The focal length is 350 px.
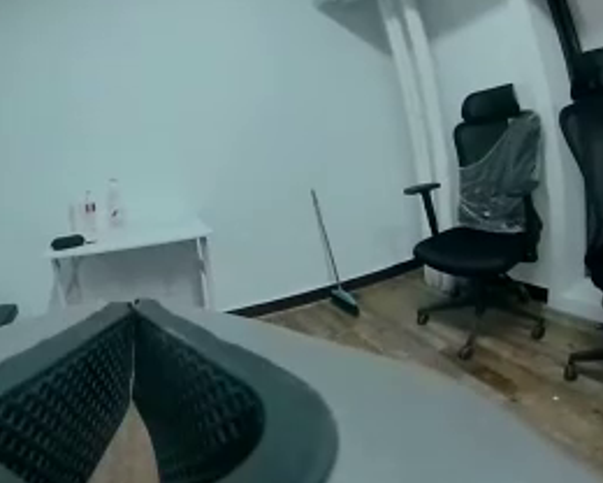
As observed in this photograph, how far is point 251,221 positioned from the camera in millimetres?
2351

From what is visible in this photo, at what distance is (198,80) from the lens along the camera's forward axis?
79.41 inches

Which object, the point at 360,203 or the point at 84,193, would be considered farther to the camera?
the point at 360,203

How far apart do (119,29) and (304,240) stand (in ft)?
6.227

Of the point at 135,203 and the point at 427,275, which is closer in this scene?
the point at 135,203

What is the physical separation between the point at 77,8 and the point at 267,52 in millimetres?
1350

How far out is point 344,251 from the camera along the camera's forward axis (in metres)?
2.705

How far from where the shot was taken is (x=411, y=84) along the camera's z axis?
2302mm

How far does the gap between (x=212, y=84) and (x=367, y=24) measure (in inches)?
53.81

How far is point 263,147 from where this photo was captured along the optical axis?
7.524ft

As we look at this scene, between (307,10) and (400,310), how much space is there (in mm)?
2095

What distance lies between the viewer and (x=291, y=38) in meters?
2.255

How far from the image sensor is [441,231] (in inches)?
95.93

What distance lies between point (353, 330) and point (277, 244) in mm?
710

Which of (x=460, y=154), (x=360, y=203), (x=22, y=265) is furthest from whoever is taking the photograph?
(x=360, y=203)

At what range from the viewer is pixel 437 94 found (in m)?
2.216

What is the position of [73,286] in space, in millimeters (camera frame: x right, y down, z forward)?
(-1335, 360, 1894)

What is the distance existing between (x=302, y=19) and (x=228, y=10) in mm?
561

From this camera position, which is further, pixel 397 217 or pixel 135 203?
pixel 397 217

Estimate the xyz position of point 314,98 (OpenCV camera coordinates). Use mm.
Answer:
(134, -958, 2401)

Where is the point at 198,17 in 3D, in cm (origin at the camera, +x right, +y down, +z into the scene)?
(-57.7, -145.3, 193.7)

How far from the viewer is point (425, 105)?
224.5 centimetres

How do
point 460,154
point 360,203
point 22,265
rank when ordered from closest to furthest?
point 22,265
point 460,154
point 360,203
